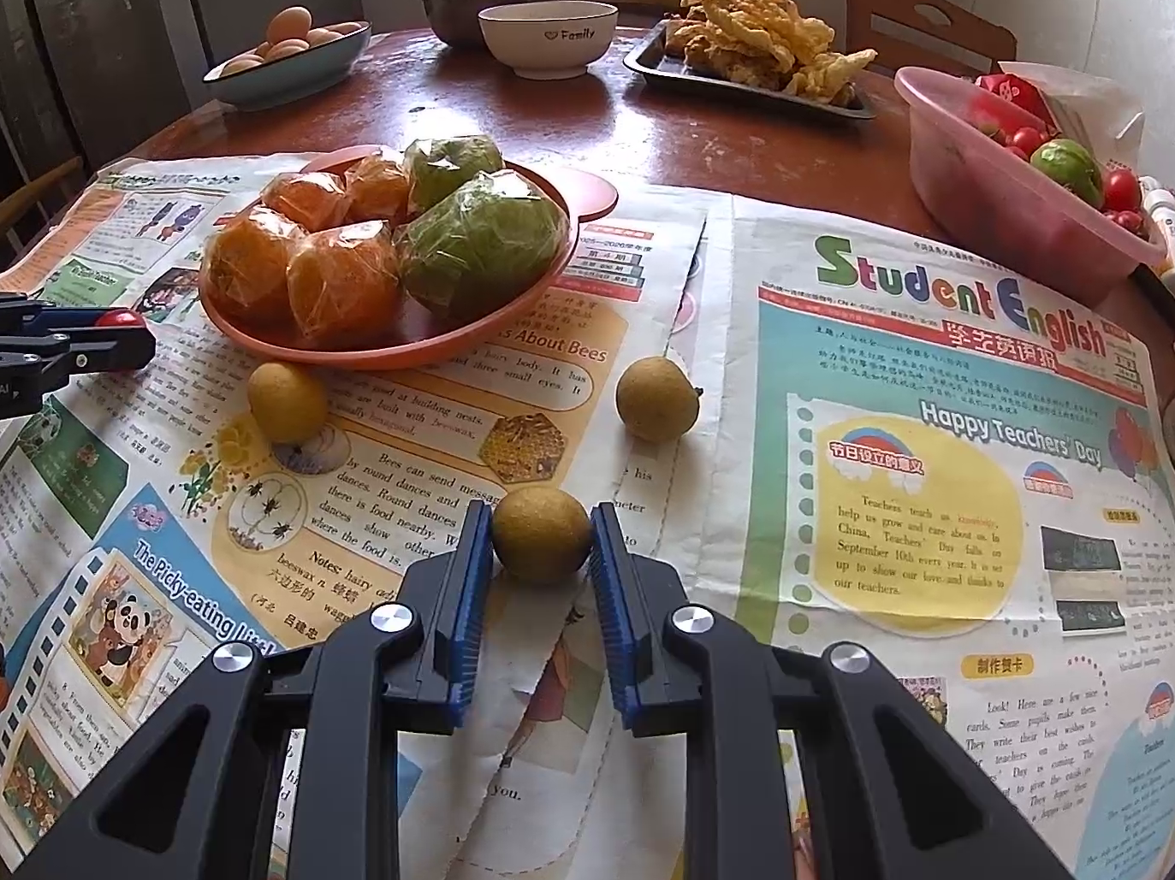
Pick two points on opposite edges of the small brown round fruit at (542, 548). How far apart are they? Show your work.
Actual size ≈ 2.4 cm
Endpoints: (536, 483), (546, 586)
Apparent size = √((546 − 536)² + (586 − 483)²) = 103 px
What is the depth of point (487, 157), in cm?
17.8
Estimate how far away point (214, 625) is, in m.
0.115
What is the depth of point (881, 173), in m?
0.267
